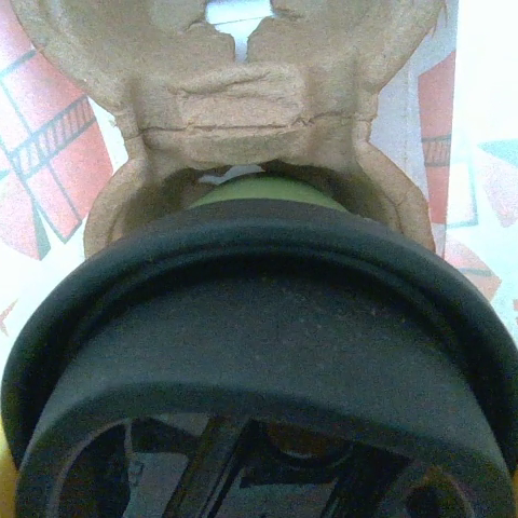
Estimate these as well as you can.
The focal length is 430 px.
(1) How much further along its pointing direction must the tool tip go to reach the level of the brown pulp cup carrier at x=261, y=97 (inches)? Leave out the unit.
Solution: 2.0
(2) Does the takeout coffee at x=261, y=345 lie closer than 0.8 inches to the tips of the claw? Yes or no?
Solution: No
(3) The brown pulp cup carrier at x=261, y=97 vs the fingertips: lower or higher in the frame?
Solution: Higher
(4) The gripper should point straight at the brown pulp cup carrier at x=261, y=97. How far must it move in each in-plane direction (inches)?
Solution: left by 0.0, up by 2.4
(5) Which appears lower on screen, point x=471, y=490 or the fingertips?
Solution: Point x=471, y=490
